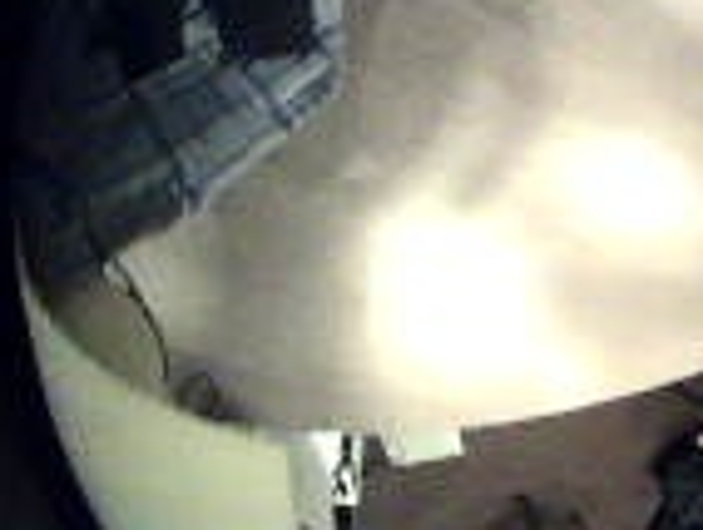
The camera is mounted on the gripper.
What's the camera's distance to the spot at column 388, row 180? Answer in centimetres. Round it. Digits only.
23
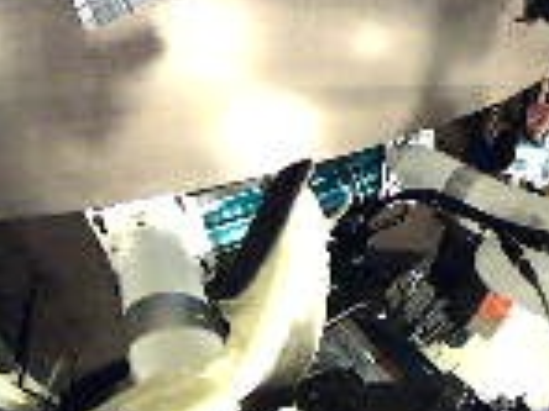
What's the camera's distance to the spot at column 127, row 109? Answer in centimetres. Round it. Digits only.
20
